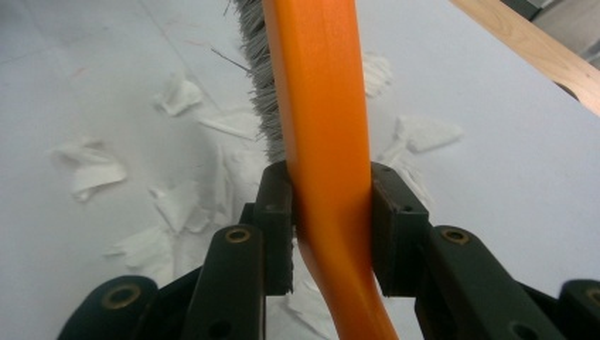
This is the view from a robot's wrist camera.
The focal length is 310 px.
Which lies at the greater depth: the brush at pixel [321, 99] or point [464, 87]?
Farther: point [464, 87]
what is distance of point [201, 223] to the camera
Its depth is about 21.0 cm.
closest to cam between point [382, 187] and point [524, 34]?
Pretty sure it's point [382, 187].
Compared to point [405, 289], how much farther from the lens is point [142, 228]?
Point [142, 228] is 12.9 cm farther back.
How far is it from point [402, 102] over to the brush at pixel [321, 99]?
My estimate is 21.9 cm.
